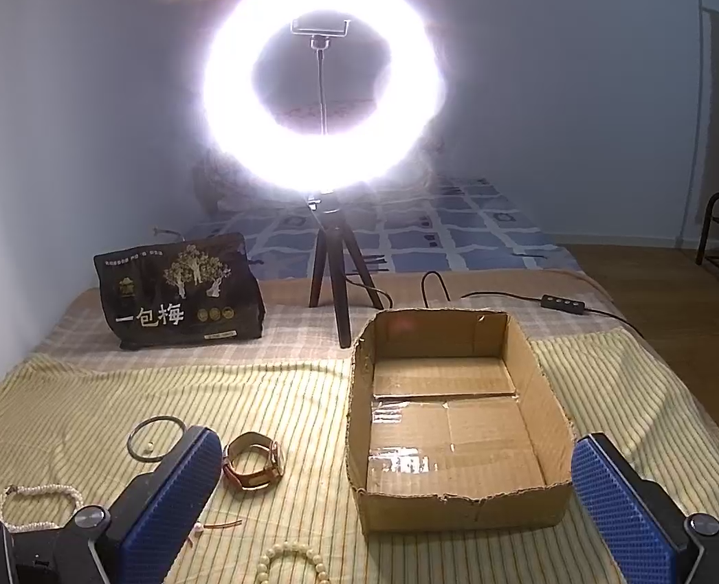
**Question:** What margin of depth does pixel (689,113) have over pixel (100,452)? Spell it out.
**Answer:** one thousand one hundred fourteen millimetres

**Question:** Which is farther out, pixel (42,378) or pixel (687,148)?
**Answer:** pixel (687,148)

**Question:** Depth to pixel (194,178), please. Spell it out.
**Answer:** one thousand two hundred fifty-nine millimetres

**Question:** What's the z-distance of pixel (137,461) from the camera? Spell it out.
**Answer:** three hundred seventy-two millimetres

**Question:** Depth to pixel (344,521), please. Spell it out.
**Answer:** three hundred nine millimetres

